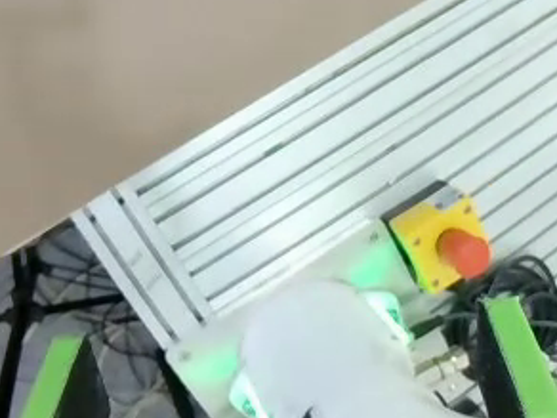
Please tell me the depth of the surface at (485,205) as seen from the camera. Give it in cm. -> 69.7 cm.
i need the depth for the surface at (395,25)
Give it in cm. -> 61.6 cm.
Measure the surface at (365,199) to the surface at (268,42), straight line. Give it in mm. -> 248 mm.
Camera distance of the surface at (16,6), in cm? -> 40.1 cm.
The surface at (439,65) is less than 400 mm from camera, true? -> No.
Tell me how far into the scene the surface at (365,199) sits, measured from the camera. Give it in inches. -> 25.9 in.
